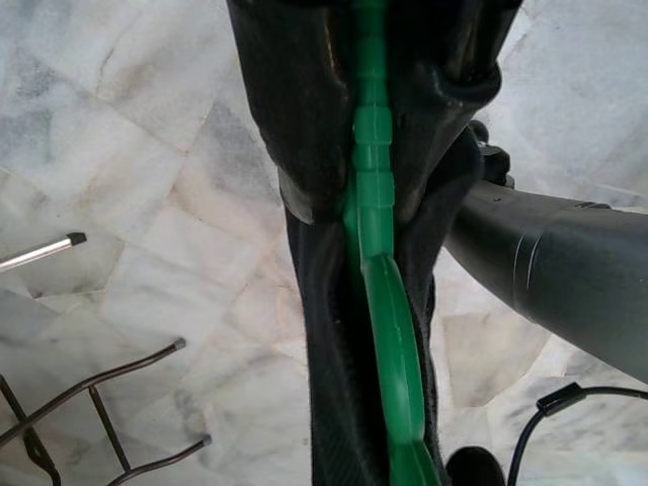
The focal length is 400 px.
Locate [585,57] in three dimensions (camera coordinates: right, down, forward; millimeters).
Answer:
(444, -323, 663)

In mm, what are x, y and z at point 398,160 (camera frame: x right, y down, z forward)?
(13, -15, 68)

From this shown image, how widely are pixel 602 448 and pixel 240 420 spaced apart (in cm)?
106.4

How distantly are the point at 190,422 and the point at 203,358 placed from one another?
10.82 inches

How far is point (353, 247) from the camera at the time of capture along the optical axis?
0.076 metres

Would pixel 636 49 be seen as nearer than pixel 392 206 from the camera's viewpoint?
No

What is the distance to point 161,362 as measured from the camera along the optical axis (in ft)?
3.453

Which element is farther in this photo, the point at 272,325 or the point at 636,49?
the point at 272,325

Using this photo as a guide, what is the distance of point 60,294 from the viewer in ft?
3.094

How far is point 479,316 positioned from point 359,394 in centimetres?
92.6

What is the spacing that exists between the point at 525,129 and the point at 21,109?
92.2 centimetres

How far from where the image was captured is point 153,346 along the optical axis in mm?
1021

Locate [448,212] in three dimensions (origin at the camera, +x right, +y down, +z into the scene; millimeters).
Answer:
(27, -8, 84)

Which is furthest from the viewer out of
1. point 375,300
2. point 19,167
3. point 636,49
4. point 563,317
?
point 19,167

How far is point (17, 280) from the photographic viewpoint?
92.7 cm

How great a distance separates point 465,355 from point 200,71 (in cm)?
85.4

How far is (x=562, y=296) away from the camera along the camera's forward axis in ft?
0.762

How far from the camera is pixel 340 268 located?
0.079 meters

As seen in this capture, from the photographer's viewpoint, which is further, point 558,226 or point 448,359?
point 448,359

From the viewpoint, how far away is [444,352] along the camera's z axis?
984mm

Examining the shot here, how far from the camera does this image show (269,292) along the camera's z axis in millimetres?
925

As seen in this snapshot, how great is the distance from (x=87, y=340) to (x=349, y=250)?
44.65 inches

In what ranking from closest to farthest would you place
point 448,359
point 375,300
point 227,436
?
point 375,300 → point 448,359 → point 227,436
